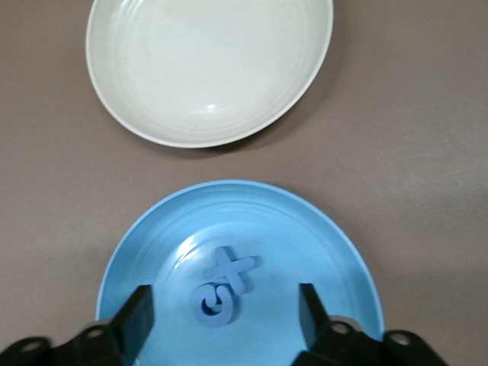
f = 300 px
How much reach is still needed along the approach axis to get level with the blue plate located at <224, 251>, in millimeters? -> 57 mm
